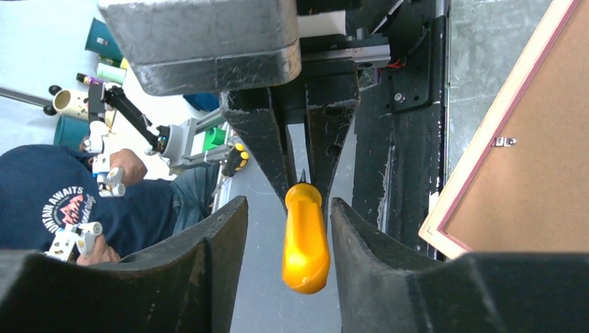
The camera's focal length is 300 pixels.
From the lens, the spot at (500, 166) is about 273 mm away.
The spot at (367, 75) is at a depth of 436 mm.
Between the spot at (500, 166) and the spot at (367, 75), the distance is 227 mm.
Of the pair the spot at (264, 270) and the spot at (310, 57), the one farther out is the spot at (264, 270).
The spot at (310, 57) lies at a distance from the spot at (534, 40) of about 261 mm.
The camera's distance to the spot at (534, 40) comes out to 266 mm.
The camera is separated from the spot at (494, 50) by 310 mm.
